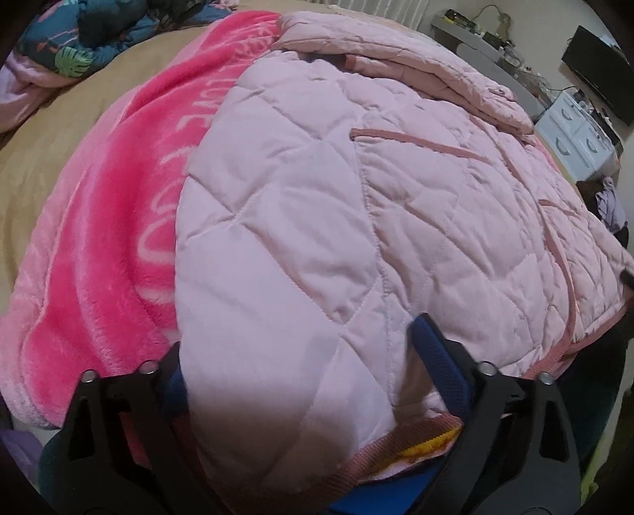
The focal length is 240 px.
At what distance from the camera does the bright pink blanket located at [111, 237] appear, in centimeters? Use a full sentence.

The estimated depth of the bright pink blanket located at [111, 237] from the camera is 10 centimetres.

Taking the spot at [131, 180] as the closer one, how much farther is the spot at [405, 107], in centimeters? Use a full sentence.

Taking the spot at [131, 180] as the reference, the spot at [405, 107] is farther away by 7 centimetres.

Find the depth of the pale pink quilted jacket located at [357, 197]. Answer in centimeters. Use a full sentence.

Relative to the camera, the pale pink quilted jacket located at [357, 197] sits at a depth of 12 centimetres.

How much distance separates the camera from the spot at [137, 88], in centimeters? Use a full sentence.

In this image, the depth of the spot at [137, 88] is roughly 18 centimetres.

Give me the range from the camera to the spot at [216, 380]. Answer in centimeters. Use a full sentence.

In this image, the depth of the spot at [216, 380] is roughly 7 centimetres.

How far is the spot at [204, 151] from me, looking through this camera, in centimeters? Use a full sentence.

The spot at [204, 151] is at a depth of 12 centimetres.

Give me the direct distance from the bright pink blanket located at [111, 237] to the pale pink quilted jacket located at [357, 197]. Answer in centimeters. Use a full sentence.

The bright pink blanket located at [111, 237] and the pale pink quilted jacket located at [357, 197] sit about 14 centimetres from each other.

Judging from the image, how far is the spot at [131, 180] from the spot at [216, 380], in centimeters? Use a full sentence.

Going straight from the spot at [131, 180] to the spot at [216, 380] covers 14 centimetres.

